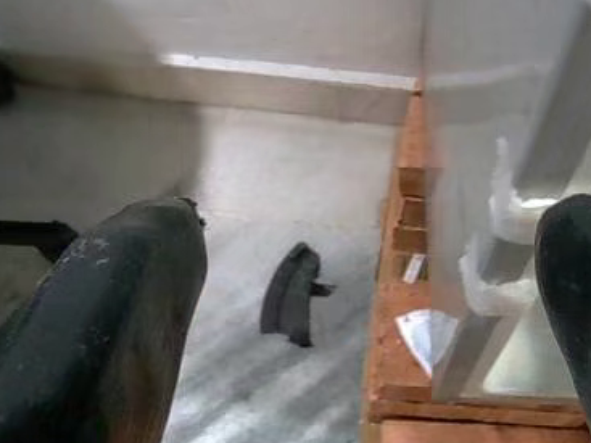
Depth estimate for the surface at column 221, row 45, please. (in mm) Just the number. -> 850
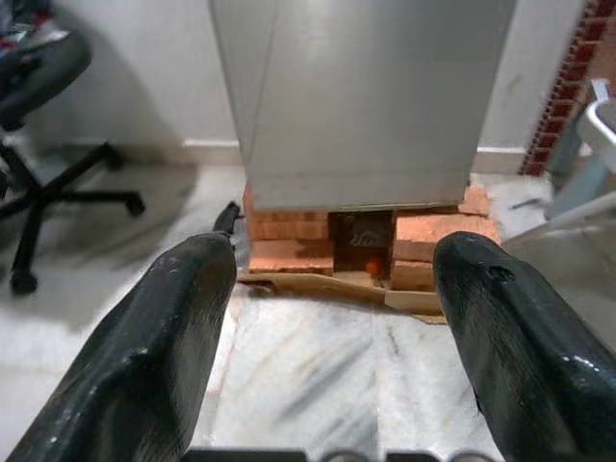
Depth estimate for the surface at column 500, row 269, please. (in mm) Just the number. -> 76
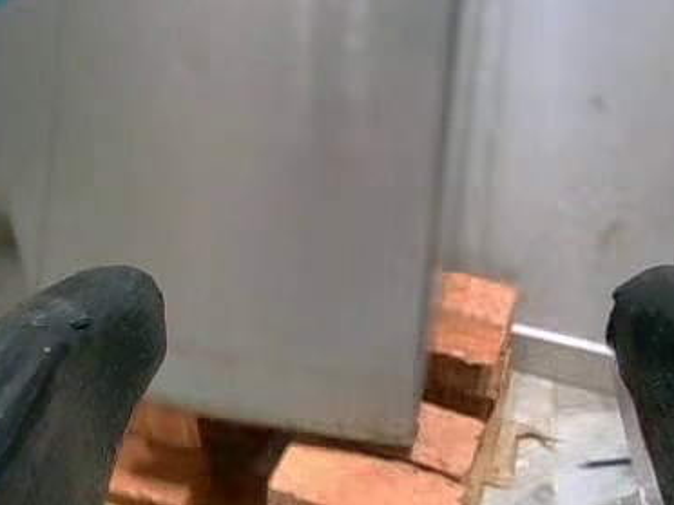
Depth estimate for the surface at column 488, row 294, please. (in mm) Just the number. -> 1009
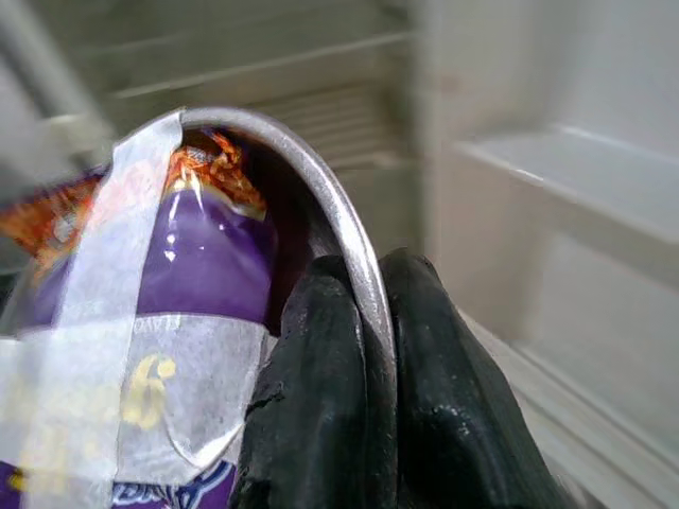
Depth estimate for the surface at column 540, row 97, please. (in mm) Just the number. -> 305
